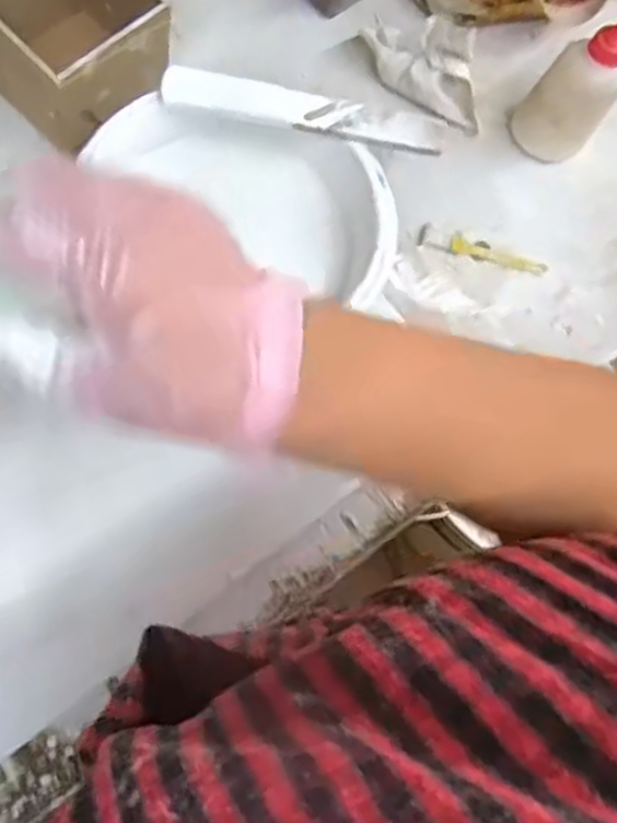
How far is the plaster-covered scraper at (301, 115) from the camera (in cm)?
59.3
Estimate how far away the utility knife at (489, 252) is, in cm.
65.8
